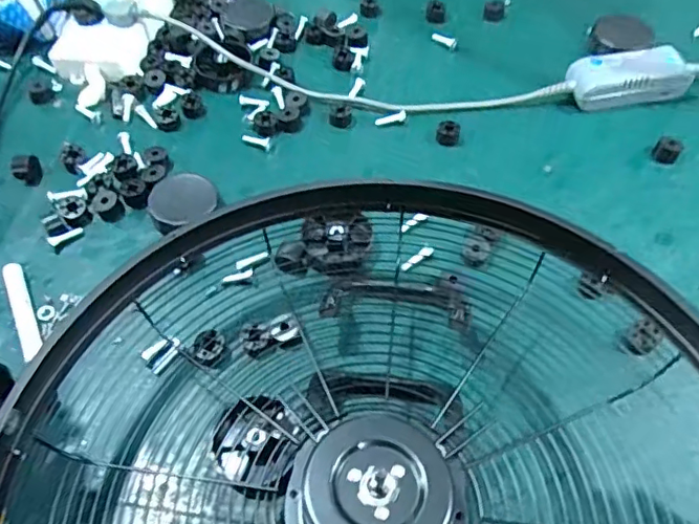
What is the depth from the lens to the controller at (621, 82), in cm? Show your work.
Edge pixels: (569, 86), (691, 68)
Physical span across the view ≈ 13.3 cm
Apparent span = √((691 − 569)² + (86 − 68)²) = 123 px
Focal length ≈ 590 px
Depth = focal length × physical span ÷ apparent span = 590 × 13.3 ÷ 123 = 63.8 cm
